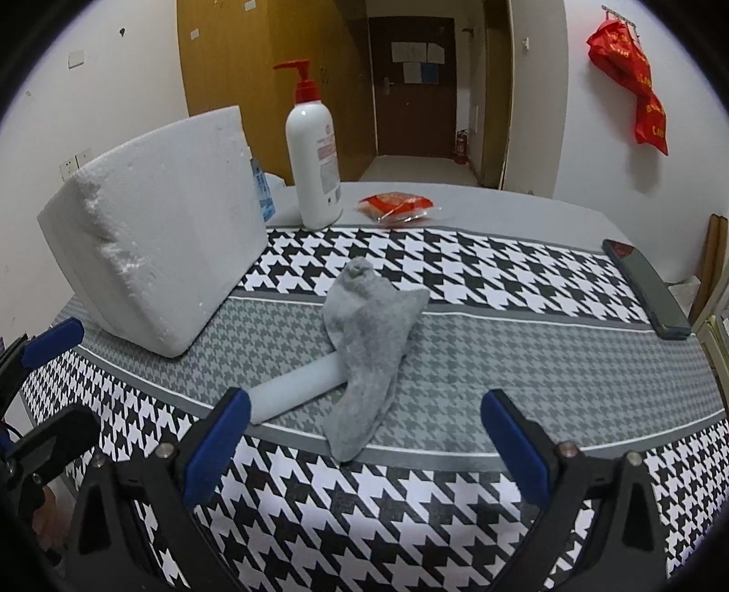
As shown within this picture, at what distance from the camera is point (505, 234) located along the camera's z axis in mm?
285

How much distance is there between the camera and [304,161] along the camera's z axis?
25.4 centimetres

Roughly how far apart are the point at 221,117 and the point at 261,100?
1.25 meters

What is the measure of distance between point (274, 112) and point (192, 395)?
1381mm

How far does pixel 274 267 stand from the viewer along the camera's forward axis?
264mm

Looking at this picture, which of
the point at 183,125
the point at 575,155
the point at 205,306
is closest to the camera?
the point at 183,125

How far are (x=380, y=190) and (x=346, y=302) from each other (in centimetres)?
25.6

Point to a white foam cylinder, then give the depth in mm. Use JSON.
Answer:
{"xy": [296, 390], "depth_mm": 156}

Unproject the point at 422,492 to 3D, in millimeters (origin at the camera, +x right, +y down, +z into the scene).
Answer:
(29, 91, 116)

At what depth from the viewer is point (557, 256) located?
252 millimetres

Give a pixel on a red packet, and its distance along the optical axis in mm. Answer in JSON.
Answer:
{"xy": [397, 207], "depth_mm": 290}

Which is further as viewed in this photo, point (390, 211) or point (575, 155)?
point (575, 155)

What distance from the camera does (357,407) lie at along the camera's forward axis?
0.423 ft

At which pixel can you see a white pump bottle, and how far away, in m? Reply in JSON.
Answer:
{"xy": [315, 155], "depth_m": 0.252}

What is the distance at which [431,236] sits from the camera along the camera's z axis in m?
0.28

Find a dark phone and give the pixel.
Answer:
[647, 289]

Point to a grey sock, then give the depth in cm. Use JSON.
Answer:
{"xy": [367, 346], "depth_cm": 14.1}

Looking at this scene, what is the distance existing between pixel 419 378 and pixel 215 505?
0.14 m

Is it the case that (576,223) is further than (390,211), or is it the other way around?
(576,223)

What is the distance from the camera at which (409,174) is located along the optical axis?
2.71 metres

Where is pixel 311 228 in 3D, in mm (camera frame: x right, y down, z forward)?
(-62, -94, 311)

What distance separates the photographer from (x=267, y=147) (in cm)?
119.0
